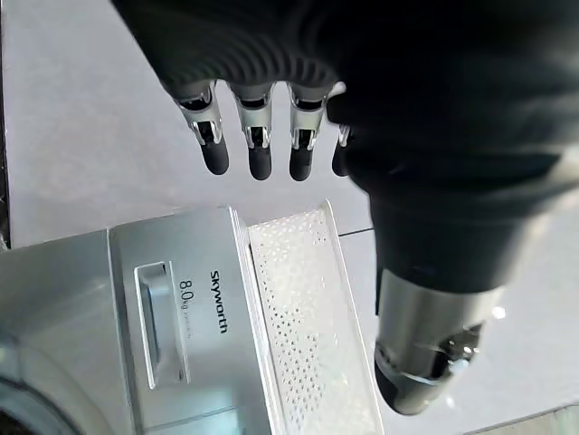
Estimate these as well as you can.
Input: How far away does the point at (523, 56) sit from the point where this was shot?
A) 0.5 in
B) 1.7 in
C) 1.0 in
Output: B
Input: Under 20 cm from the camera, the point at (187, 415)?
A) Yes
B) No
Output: B
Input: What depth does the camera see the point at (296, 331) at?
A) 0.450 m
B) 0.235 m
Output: A
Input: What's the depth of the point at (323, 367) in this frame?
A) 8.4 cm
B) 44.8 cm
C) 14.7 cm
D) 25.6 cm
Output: B
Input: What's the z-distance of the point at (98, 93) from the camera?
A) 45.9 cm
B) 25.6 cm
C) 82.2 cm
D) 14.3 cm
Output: C
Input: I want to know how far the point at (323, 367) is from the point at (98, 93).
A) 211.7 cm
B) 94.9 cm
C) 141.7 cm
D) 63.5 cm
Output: B
